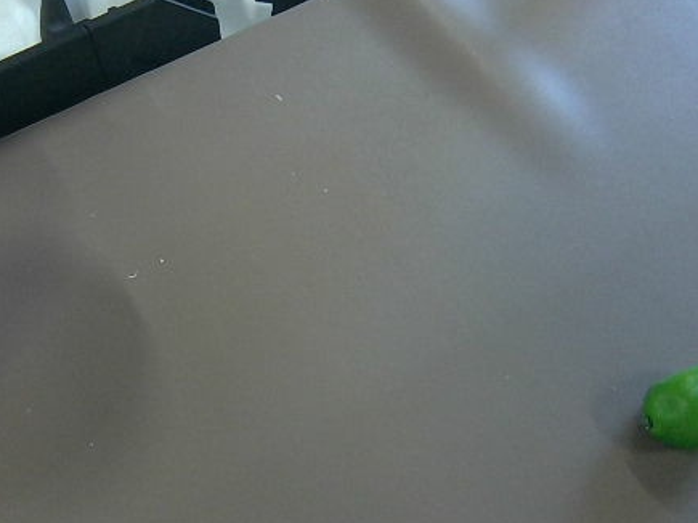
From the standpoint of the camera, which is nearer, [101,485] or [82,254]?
[101,485]

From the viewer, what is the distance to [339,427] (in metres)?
0.476

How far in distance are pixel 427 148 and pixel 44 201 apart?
288 mm

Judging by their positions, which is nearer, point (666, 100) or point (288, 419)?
point (288, 419)

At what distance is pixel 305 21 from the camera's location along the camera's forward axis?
628 mm

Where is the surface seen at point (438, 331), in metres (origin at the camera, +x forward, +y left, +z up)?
(0.511, -0.061, -0.048)

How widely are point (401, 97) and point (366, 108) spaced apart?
30 mm

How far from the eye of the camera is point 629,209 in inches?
22.24

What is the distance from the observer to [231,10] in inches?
29.16

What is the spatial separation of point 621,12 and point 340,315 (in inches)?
14.46

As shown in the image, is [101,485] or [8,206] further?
[8,206]

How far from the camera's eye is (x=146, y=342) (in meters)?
0.493

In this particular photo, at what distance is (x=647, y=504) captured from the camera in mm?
469

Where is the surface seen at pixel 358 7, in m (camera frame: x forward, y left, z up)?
(0.638, -0.007, 0.212)

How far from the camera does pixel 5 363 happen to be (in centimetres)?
48.0

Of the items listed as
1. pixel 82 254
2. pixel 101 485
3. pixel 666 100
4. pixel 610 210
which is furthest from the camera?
pixel 666 100

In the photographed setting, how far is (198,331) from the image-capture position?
1.639 feet

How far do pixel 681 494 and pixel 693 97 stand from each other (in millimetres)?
318

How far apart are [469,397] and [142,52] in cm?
36.5

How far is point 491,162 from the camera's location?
0.576m

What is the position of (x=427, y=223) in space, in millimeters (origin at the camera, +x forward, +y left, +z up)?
(548, -57, 27)

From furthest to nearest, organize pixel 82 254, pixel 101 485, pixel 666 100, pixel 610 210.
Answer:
pixel 666 100
pixel 610 210
pixel 82 254
pixel 101 485

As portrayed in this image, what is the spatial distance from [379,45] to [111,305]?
0.301 m
